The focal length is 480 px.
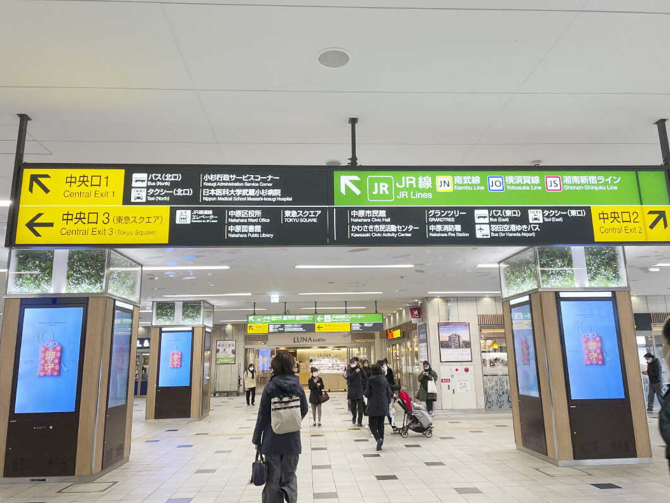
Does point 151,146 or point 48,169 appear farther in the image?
point 151,146

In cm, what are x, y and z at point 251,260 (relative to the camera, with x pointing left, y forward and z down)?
(155, 891, 17)

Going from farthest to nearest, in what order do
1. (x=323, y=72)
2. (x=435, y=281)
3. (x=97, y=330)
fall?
(x=435, y=281) → (x=97, y=330) → (x=323, y=72)

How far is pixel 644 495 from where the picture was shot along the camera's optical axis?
490 centimetres

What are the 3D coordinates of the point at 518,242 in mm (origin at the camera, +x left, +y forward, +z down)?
(-1419, 3712, -66)

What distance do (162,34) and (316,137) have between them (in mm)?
1764

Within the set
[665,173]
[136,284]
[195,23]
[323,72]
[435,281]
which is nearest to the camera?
[195,23]

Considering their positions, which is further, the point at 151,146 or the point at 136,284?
the point at 136,284

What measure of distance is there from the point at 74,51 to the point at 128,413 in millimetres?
5713

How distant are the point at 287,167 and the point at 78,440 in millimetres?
4640

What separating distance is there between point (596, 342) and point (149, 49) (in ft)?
21.1

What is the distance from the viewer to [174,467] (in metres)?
6.77

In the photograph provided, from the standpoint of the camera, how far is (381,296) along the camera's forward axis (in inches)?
567

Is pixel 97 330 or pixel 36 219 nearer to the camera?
pixel 36 219

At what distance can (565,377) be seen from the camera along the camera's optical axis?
21.1ft

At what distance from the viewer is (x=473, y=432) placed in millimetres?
9476

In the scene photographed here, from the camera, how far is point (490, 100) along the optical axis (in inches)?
147

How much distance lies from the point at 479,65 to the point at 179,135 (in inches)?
102

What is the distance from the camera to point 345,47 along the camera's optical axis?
3.08m

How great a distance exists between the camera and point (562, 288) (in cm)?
665

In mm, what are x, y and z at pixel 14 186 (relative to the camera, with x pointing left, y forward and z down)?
(2365, 3579, -482)

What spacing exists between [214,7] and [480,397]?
42.9 ft

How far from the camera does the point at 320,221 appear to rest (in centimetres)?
371
